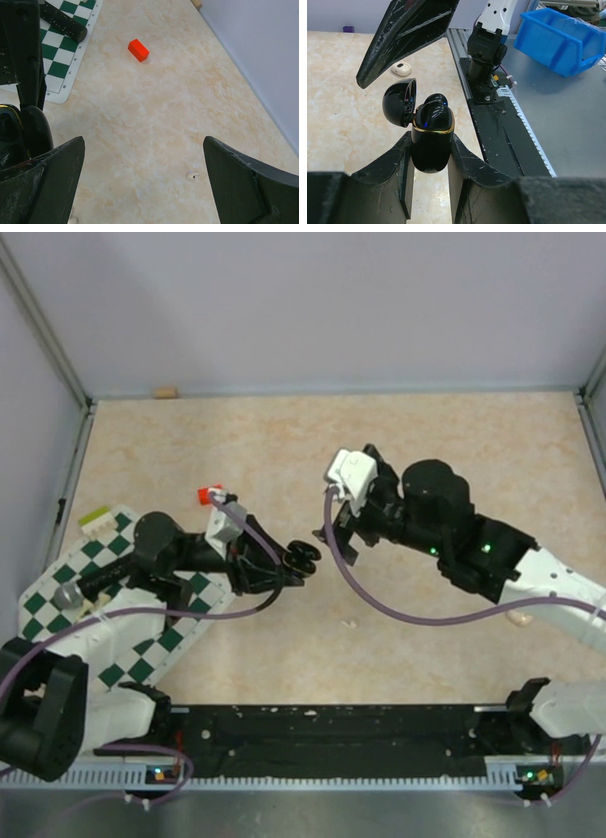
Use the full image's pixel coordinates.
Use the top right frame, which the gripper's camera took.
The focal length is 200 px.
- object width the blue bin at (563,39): 26.1 cm
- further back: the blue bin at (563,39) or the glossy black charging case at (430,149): the blue bin
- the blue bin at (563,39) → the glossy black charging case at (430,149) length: 64.2 cm
